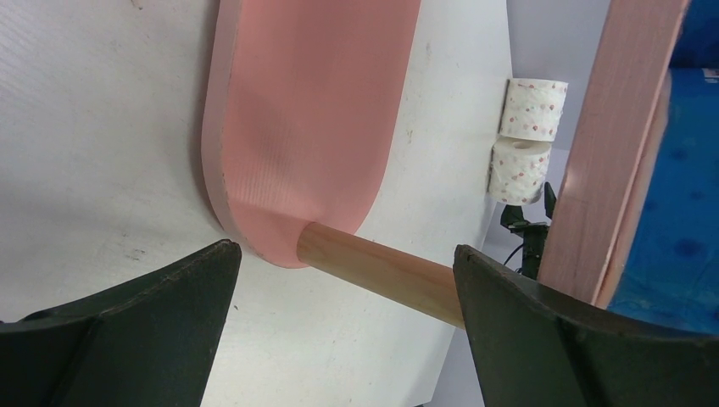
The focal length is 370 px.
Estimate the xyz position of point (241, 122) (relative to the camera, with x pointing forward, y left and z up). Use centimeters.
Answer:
(18.8, 6.0, 4.4)

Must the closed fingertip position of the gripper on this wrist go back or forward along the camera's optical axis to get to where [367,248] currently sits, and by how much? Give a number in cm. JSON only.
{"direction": "forward", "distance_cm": 7.8}

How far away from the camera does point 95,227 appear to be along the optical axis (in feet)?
0.550

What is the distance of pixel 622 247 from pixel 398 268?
11.5 centimetres

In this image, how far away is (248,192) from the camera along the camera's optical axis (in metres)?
0.203

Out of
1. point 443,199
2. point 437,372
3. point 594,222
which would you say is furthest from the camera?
point 437,372

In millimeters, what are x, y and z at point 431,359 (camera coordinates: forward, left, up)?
(742, -150, -308)

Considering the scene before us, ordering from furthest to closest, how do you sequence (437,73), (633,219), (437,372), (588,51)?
(437,372)
(588,51)
(437,73)
(633,219)

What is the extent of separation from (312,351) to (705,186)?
321 millimetres

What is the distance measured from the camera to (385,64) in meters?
0.290

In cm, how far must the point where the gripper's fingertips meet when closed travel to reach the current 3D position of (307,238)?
10.1

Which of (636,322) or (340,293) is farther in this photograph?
(340,293)

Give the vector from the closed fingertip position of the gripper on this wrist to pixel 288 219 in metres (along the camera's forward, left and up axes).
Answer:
(0.087, 0.039, 0.010)

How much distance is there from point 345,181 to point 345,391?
0.286m

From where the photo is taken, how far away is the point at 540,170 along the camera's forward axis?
76.6 cm

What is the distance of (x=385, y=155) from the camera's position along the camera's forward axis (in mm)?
325

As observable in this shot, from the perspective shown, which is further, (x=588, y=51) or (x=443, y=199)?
(x=588, y=51)

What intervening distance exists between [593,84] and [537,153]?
71.2cm

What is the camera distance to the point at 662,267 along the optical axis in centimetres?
11.5

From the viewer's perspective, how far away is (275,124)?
0.685ft

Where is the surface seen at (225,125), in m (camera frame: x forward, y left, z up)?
(0.181, 0.065, 0.041)

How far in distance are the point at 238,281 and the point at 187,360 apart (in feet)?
0.490

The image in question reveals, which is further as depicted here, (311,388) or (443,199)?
(443,199)

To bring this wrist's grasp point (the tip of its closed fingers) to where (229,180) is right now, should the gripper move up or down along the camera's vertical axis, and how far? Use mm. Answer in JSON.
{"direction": "up", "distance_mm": 31}

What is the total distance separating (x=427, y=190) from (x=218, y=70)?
1.213 feet

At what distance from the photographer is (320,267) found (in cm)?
24.5

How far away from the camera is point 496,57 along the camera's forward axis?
63.5 centimetres
